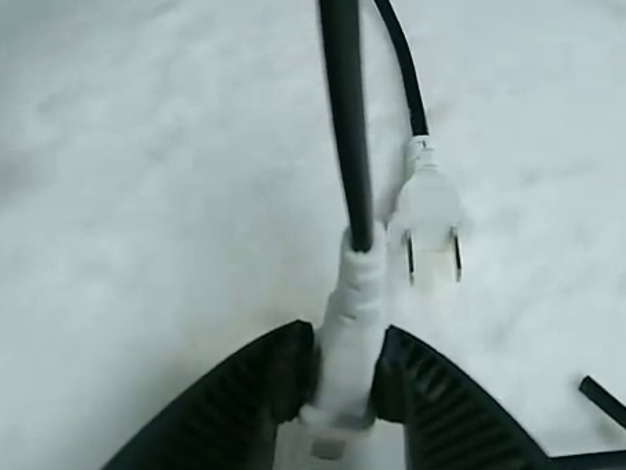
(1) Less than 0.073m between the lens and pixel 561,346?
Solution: no
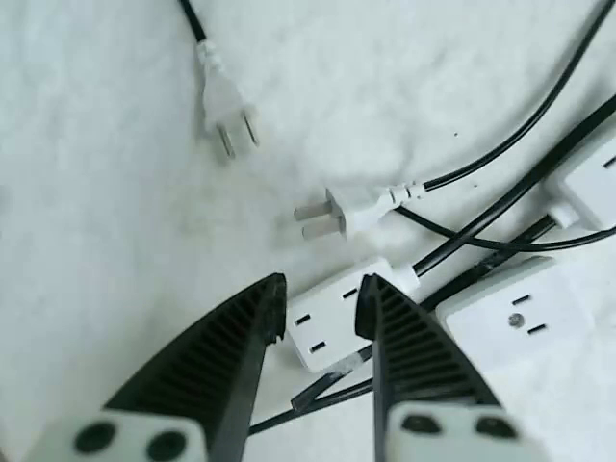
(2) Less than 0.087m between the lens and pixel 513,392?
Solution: no
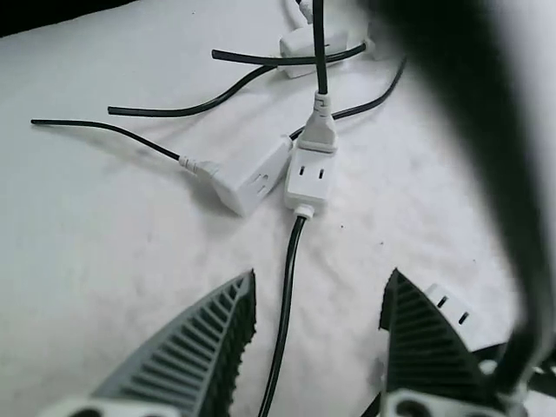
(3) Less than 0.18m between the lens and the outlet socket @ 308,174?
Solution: no
